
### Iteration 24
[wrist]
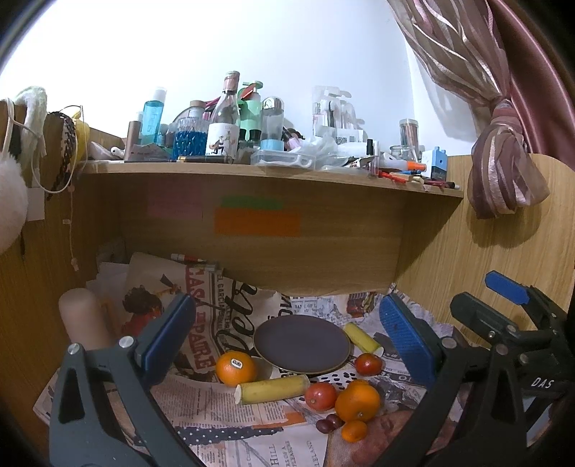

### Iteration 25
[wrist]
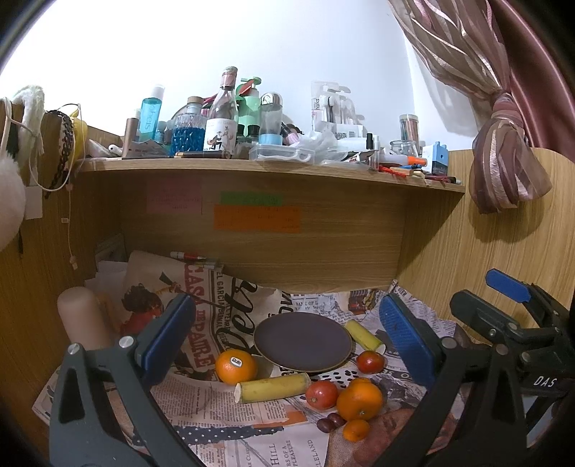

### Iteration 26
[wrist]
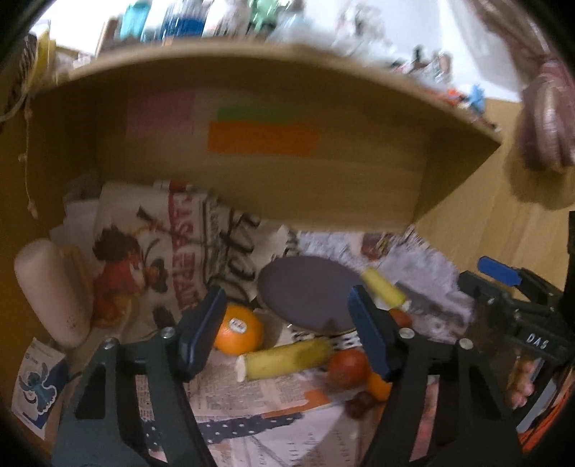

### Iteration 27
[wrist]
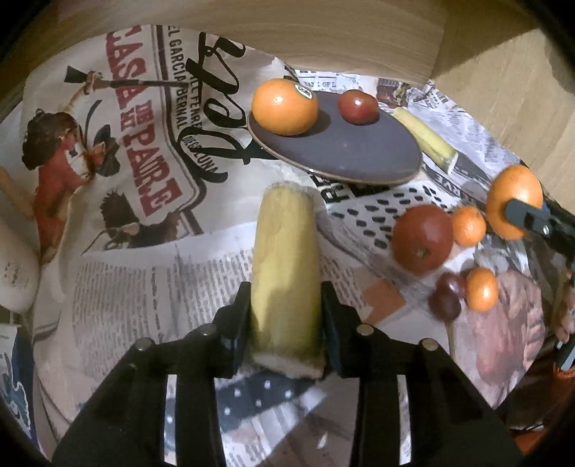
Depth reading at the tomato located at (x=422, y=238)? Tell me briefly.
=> Maybe 5 inches.
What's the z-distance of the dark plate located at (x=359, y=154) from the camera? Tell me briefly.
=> I'd estimate 8 inches.
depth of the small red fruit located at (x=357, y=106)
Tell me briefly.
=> I'd say 9 inches.
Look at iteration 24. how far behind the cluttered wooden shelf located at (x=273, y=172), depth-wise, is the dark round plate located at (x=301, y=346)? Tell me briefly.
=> About 5 inches further away.
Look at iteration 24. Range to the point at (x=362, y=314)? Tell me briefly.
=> That's 22 inches.
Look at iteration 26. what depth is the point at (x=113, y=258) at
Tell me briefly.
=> It's about 10 inches away.
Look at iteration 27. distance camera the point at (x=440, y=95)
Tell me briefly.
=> It's 13 inches away.
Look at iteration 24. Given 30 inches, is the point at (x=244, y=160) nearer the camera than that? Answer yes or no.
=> yes
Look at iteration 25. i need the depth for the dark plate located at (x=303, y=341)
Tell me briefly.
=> The camera is 16 inches from the dark plate located at (x=303, y=341).
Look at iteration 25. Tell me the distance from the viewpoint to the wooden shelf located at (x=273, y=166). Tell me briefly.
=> About 11 inches from the camera.
